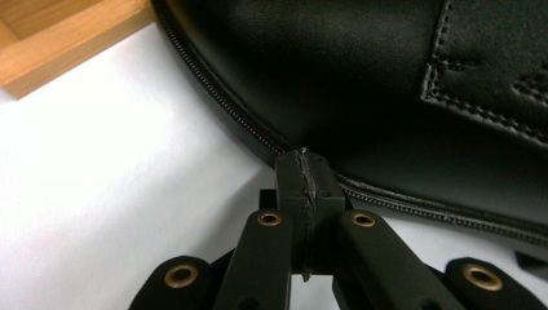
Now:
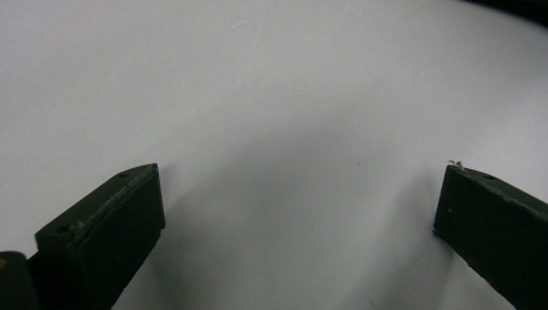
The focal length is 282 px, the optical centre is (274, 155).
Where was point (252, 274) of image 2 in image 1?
out of view
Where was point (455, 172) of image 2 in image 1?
on the gripper
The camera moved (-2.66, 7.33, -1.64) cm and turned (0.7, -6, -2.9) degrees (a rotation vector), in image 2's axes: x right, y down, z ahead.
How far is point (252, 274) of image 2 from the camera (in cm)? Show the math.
Same point in image 1: out of view, so can't triangulate
Depth by eye ≈ 10.5 cm
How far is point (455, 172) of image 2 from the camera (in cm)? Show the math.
Same point in image 1: it moves with the camera, so can't triangulate
Depth by eye ≈ 8.5 cm
